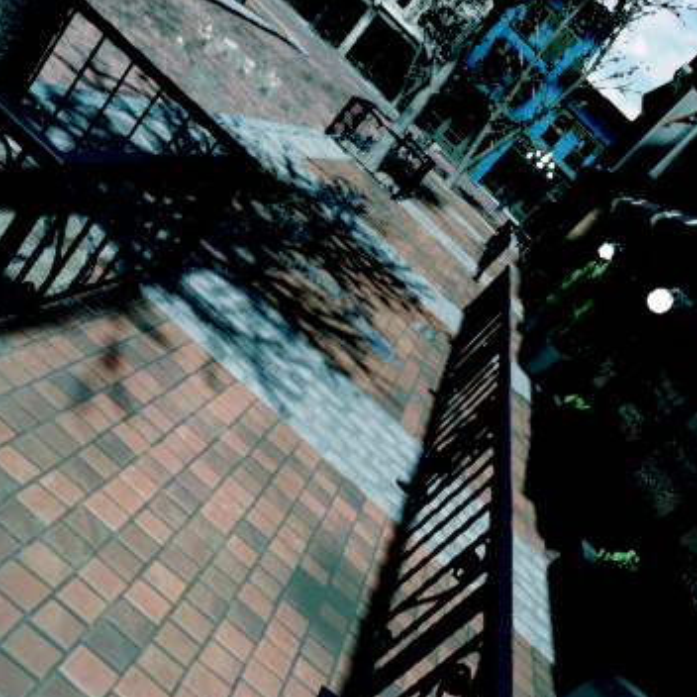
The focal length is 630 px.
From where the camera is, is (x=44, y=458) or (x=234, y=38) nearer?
(x=44, y=458)

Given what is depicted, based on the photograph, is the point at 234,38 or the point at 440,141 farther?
the point at 440,141

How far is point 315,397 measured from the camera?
4847 millimetres

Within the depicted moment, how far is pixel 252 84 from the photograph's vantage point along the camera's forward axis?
12.8 m

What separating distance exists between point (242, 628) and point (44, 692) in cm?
88

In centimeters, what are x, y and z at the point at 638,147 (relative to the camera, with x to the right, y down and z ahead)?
(795, -551, 1648)

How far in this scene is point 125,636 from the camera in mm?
2551

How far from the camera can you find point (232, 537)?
3266 mm

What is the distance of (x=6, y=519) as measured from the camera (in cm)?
258

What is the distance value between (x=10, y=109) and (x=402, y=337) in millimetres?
5161

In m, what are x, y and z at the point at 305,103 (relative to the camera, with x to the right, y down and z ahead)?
(-0.99, -6.06, 15.61)

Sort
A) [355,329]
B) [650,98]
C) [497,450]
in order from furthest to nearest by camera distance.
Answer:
[650,98]
[355,329]
[497,450]

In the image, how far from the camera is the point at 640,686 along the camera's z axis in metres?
4.21

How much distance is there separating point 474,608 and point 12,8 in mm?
3294

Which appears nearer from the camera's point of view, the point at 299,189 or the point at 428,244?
the point at 299,189

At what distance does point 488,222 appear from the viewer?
24438 millimetres

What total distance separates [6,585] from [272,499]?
59.4 inches

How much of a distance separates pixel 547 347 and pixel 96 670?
8.51 m

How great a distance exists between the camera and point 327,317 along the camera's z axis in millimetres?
6200

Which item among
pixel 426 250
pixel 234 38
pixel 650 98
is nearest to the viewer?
pixel 426 250

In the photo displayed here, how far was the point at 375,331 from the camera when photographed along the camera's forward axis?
682 centimetres

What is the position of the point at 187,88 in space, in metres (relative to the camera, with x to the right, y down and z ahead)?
(-2.28, -3.77, 9.26)

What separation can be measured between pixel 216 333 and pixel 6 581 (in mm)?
2365
